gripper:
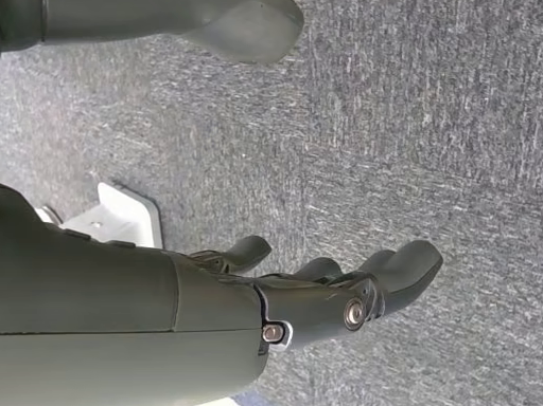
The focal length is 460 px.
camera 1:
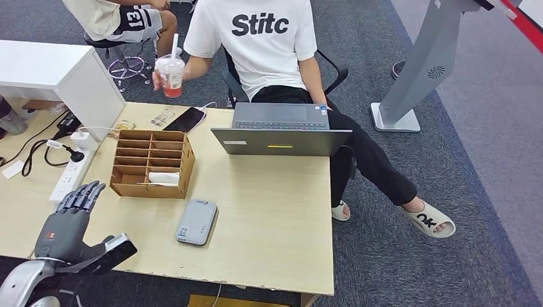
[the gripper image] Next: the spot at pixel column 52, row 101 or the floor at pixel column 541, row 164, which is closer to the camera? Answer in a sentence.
Looking at the spot at pixel column 52, row 101 and the floor at pixel column 541, row 164, what sits nearer the lens is the floor at pixel column 541, row 164.
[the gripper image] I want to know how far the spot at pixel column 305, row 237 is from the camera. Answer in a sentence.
The camera sees the spot at pixel column 305, row 237 at a depth of 34.7 inches.
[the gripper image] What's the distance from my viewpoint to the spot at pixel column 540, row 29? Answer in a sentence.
The spot at pixel column 540, row 29 appears at a camera distance of 19.4 inches.
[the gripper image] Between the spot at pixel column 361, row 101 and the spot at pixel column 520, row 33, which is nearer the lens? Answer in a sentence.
Measured from the camera, the closer of the spot at pixel column 520, row 33 and the spot at pixel column 361, row 101 is the spot at pixel column 520, row 33.
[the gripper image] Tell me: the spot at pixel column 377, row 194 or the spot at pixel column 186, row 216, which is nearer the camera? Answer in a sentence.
Of the spot at pixel column 186, row 216 and the spot at pixel column 377, row 194, the one nearer the lens is the spot at pixel column 377, row 194.
